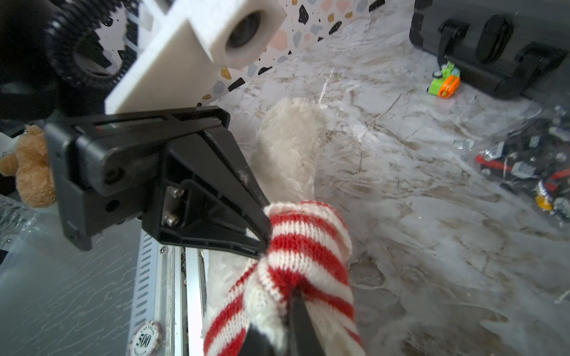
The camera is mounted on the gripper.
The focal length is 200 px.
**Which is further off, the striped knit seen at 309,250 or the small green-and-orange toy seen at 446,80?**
the small green-and-orange toy

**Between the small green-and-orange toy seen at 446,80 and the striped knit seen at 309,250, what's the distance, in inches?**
about 14.4 inches

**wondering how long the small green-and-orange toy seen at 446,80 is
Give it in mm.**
about 55 millimetres

